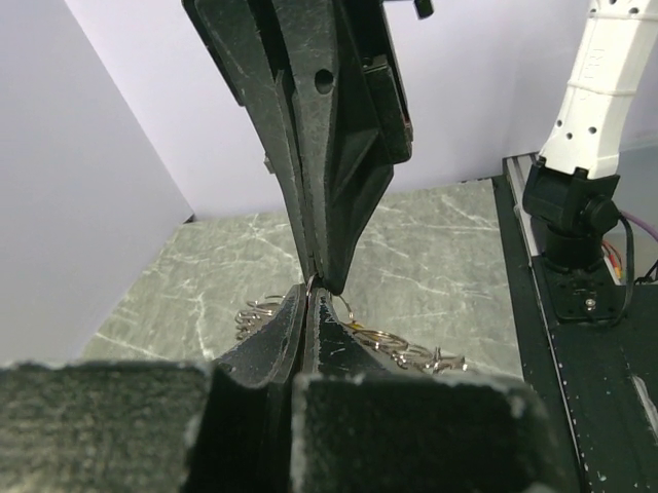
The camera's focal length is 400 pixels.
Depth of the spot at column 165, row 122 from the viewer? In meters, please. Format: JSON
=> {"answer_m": 0.849}
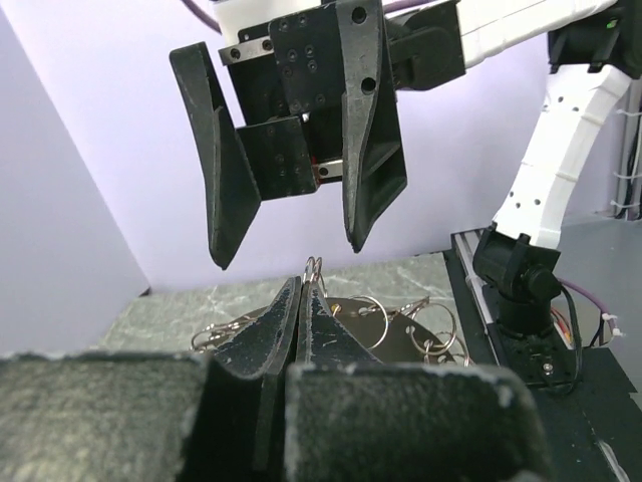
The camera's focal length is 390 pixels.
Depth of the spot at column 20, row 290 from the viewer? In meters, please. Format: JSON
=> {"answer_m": 0.667}
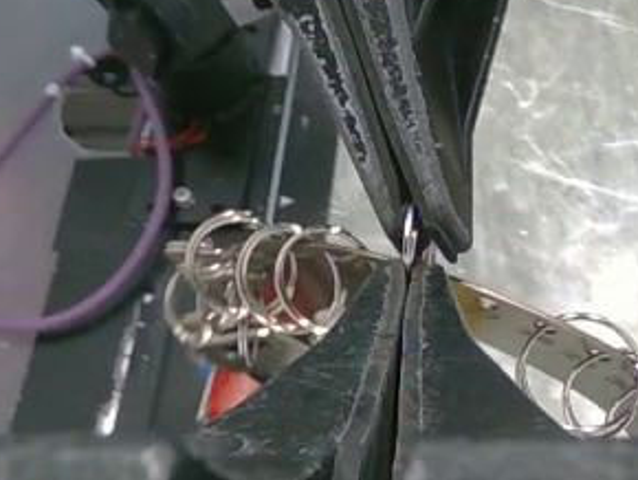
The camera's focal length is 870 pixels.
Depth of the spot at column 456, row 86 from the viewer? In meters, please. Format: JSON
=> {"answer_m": 0.166}
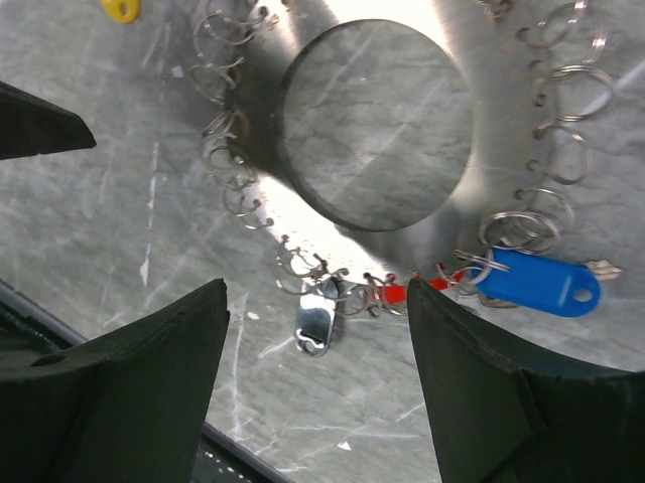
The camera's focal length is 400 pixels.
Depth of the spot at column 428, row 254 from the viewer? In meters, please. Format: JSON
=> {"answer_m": 0.182}
